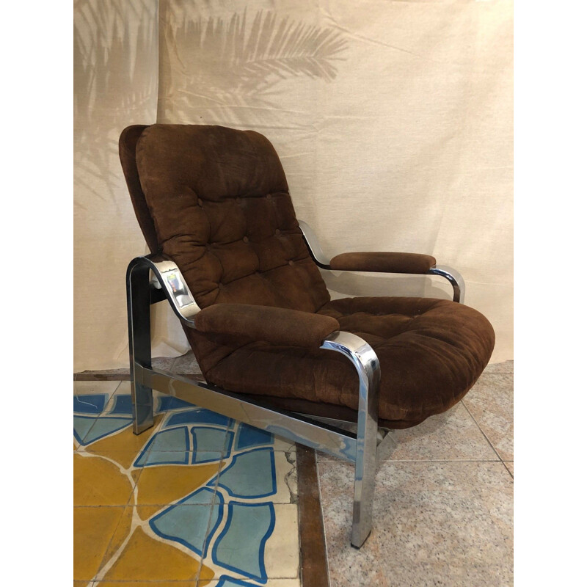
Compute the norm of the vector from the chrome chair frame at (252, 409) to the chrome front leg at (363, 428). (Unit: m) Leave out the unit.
0.34
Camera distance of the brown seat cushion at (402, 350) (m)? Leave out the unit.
1.82
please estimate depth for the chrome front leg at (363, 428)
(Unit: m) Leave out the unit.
1.69
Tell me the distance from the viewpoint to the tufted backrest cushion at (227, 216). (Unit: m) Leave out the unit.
2.17
